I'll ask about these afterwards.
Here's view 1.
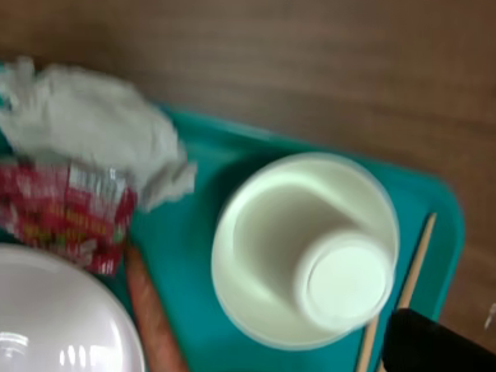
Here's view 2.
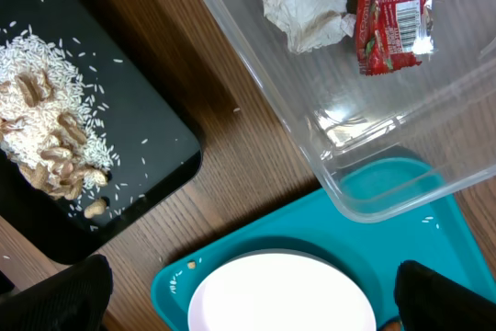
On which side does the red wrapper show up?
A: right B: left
A
